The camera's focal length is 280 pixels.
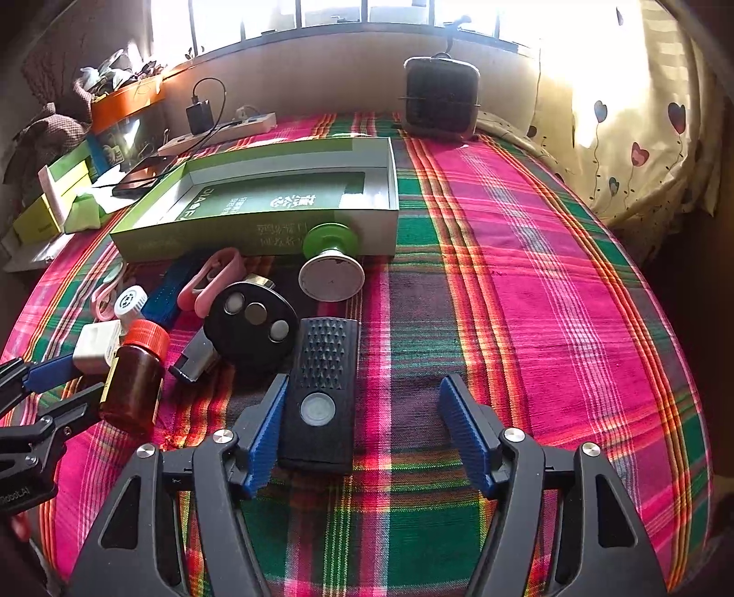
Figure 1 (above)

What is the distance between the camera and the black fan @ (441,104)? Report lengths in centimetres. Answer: About 31.7cm from the camera.
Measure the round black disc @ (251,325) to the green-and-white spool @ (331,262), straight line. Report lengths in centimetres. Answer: The distance is about 4.9cm.
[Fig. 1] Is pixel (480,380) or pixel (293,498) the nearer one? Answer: Pixel (293,498) is in front.
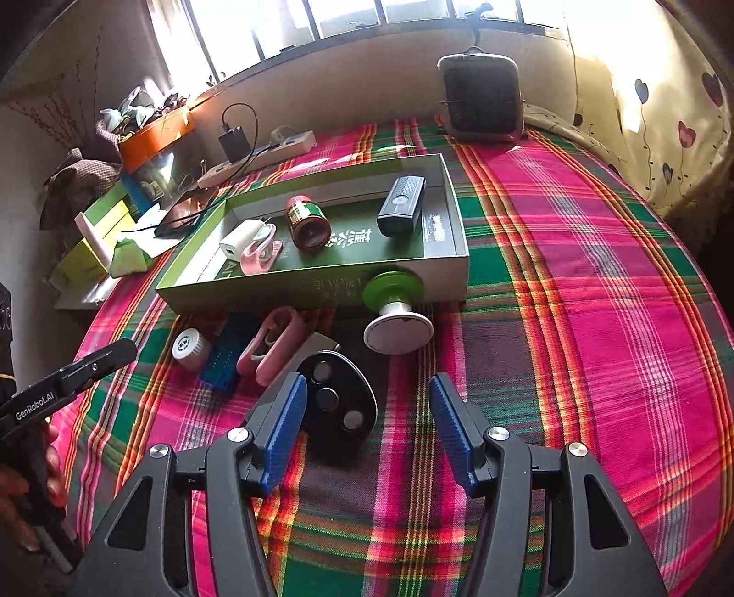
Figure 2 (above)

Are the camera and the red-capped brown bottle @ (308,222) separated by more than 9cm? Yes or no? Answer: yes
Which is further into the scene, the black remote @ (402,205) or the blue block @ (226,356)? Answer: It would be the black remote.
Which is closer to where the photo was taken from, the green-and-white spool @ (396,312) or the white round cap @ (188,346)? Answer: Pretty sure it's the green-and-white spool.
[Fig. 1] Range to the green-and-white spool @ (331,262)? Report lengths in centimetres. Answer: Roughly 13.5cm.
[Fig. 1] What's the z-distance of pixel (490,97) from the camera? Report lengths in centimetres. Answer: About 43.6cm.
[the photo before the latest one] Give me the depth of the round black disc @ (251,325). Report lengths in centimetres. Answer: Close to 12.7cm.
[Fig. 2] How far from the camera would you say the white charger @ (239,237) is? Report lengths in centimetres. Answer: 23.3cm, roughly.
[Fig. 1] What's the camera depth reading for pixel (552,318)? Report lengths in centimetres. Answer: Around 14.8cm.
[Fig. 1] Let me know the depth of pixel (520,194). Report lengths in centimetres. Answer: Close to 25.4cm.
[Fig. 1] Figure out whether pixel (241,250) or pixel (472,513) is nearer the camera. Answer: Pretty sure it's pixel (472,513).
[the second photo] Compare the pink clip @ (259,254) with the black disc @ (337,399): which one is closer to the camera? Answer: The black disc is closer to the camera.
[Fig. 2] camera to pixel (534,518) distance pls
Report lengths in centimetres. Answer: It's about 7.8cm away.
